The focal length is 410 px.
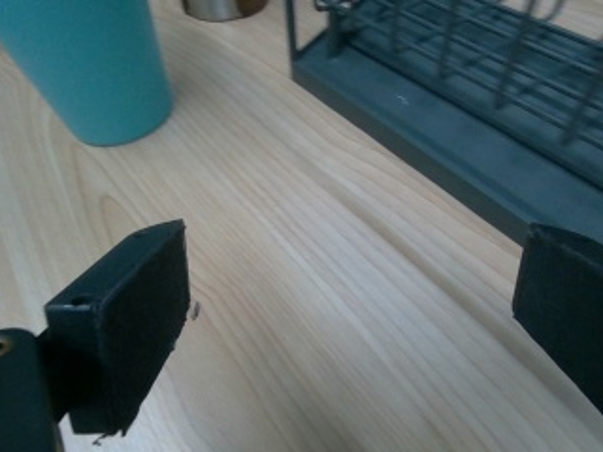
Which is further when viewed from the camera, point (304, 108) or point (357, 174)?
point (304, 108)

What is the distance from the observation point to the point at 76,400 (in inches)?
2.56

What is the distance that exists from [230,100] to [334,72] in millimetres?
64

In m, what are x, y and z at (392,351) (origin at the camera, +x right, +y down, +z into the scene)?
(0.032, 0.044, 0.145)

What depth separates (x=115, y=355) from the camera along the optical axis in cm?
6.5

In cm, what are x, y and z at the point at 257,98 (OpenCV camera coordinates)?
(-2.6, -7.5, 24.2)

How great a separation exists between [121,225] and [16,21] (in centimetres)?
9.0

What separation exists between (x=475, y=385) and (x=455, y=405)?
0.034 ft

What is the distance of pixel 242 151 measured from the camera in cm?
21.4

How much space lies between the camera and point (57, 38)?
17.2 centimetres

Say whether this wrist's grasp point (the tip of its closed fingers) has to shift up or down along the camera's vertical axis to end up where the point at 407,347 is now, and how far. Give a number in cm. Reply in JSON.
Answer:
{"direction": "down", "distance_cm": 3.7}

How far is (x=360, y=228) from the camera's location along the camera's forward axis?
0.178 m

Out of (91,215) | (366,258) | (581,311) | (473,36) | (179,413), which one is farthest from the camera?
(473,36)

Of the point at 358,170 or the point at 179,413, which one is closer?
the point at 179,413

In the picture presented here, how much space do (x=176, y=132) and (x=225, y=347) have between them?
0.130 meters

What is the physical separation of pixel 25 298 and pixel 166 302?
12.3 cm

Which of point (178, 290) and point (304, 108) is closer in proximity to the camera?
point (178, 290)

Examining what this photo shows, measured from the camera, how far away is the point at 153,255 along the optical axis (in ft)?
0.250

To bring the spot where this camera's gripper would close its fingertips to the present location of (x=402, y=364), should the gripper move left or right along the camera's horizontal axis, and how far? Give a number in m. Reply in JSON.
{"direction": "right", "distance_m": 0.024}

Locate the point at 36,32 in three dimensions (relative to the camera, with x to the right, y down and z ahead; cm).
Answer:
(-10.8, -7.9, 16.9)

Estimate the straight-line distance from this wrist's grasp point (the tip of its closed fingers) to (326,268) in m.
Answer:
0.056

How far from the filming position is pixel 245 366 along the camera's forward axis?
0.145m

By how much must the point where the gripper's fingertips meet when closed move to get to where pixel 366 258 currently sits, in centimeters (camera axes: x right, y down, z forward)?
(1.6, 0.7, 5.6)

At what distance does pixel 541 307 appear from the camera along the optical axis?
8.3cm

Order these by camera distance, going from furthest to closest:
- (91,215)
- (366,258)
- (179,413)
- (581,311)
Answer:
(91,215), (366,258), (179,413), (581,311)

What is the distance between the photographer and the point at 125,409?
6.8 centimetres
